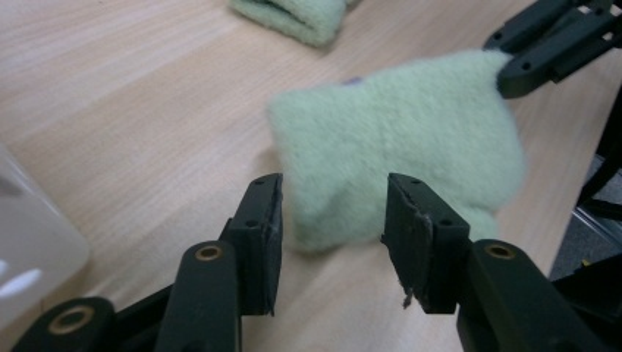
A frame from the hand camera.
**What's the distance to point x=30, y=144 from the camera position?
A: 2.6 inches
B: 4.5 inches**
B

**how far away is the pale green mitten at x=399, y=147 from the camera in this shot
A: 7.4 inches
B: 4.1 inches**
B

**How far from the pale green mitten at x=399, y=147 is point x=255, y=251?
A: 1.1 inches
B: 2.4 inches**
B

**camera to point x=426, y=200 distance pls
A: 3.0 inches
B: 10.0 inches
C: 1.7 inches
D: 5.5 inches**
A

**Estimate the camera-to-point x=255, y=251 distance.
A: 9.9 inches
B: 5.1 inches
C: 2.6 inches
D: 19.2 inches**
C

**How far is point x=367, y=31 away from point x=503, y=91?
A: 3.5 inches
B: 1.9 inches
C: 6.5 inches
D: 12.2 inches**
A

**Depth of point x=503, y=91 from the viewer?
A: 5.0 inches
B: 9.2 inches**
A

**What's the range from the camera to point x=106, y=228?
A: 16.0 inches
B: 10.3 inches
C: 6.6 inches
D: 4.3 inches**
D

